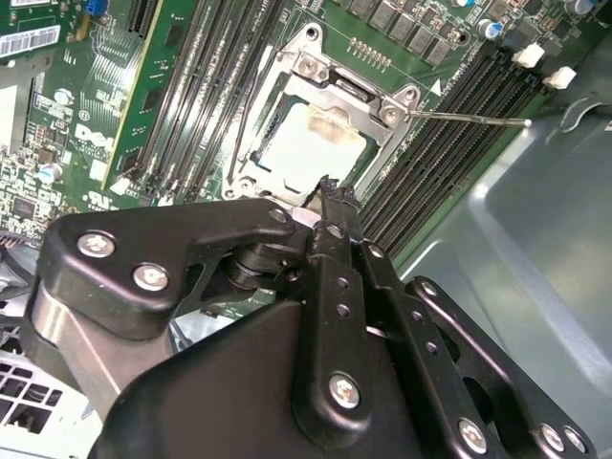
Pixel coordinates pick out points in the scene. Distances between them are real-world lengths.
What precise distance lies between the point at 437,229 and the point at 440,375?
164 mm

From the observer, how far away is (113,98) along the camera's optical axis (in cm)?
18.5

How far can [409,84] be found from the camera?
18.3 centimetres

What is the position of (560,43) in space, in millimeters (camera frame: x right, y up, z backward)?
(119, 86, -174)

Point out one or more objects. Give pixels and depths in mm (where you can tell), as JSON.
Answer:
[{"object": "chip", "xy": [312, 143], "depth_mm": 192}, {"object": "thin locking lever rod", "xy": [477, 118]}]

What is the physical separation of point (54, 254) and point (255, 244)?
5.0cm

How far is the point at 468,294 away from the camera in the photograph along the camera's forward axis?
18.9 cm

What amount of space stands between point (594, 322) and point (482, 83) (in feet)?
0.379

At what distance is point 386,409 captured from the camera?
7.1cm

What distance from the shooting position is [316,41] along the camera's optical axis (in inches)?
6.71

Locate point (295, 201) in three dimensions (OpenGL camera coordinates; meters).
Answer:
(-0.005, 0.015, -0.212)

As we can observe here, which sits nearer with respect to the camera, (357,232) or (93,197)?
(357,232)

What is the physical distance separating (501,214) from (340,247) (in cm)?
11.9

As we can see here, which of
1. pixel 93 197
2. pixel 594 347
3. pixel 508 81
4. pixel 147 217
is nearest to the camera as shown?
pixel 147 217

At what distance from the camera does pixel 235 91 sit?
0.182 m

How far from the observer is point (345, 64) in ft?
0.583

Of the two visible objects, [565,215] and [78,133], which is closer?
[565,215]

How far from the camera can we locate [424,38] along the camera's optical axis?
166 mm
